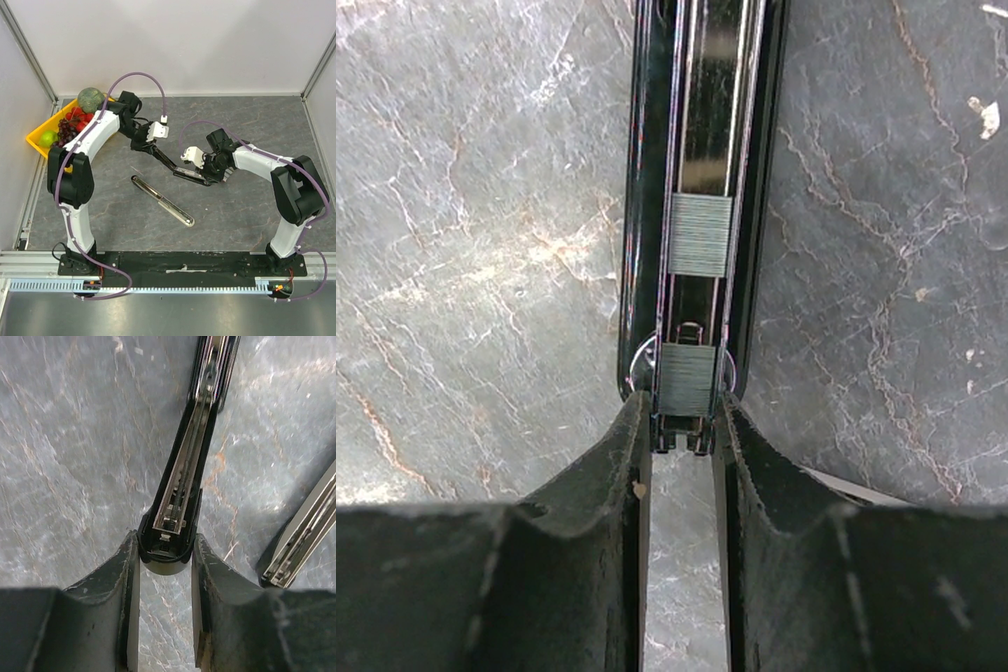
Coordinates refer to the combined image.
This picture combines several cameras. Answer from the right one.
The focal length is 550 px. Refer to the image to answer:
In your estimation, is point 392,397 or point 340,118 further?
point 392,397

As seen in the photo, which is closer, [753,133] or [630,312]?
[753,133]

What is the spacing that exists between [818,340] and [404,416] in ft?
0.407

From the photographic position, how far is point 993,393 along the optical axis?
161mm

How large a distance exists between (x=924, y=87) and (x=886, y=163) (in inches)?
0.73

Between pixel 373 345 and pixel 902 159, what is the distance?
151 millimetres

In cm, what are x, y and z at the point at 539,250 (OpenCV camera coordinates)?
(-3.5, -2.3, 14.4)

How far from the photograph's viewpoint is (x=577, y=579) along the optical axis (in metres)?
0.049

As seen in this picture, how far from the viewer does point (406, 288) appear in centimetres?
14.9

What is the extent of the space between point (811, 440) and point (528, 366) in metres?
0.088

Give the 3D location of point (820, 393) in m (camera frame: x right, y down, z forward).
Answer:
(0.044, 0.017, 0.161)

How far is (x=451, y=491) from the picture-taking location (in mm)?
177

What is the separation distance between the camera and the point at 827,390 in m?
0.161

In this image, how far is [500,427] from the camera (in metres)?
0.167

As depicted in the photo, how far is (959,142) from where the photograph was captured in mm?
132

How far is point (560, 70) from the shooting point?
0.417 feet

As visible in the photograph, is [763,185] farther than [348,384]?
No
